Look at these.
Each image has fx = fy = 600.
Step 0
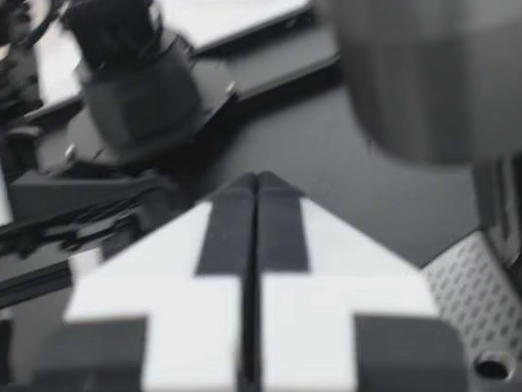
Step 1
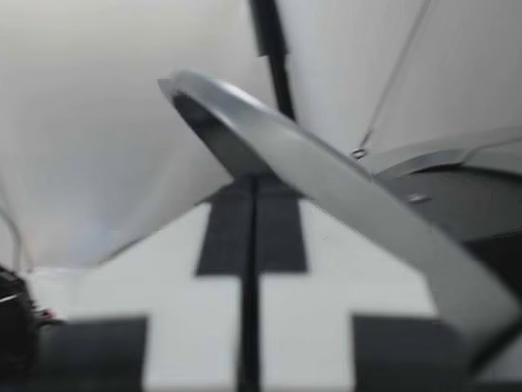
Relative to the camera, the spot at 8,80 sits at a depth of 85.2 cm.
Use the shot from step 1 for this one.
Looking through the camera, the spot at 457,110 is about 48.8 cm away.
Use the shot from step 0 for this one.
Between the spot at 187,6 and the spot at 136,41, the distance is 34.5 cm.
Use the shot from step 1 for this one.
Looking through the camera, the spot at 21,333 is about 60.2 cm away.
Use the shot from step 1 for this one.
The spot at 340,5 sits 59.9 cm from the camera.
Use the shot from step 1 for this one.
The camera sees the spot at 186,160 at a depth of 84.6 cm.
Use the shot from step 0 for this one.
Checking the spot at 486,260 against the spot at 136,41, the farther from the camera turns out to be the spot at 136,41.
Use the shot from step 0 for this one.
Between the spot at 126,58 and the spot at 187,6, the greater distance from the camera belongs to the spot at 187,6.
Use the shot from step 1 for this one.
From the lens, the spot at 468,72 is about 46.3 cm away.
